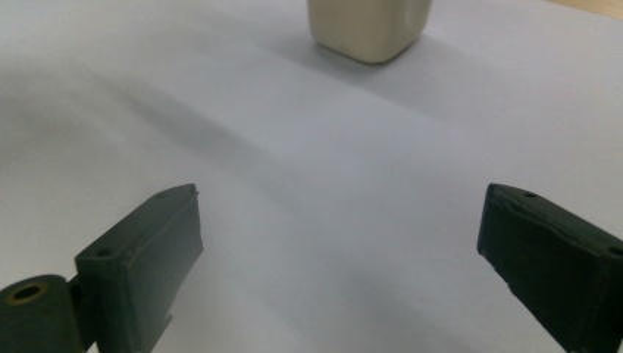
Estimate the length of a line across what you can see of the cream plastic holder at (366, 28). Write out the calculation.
True span ~ 8.8 cm
Edges: (312, 31), (420, 31)
Apparent span = 420 - 312 = 108 px
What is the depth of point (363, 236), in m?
0.166
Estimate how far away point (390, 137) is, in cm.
20.7
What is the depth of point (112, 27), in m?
0.318
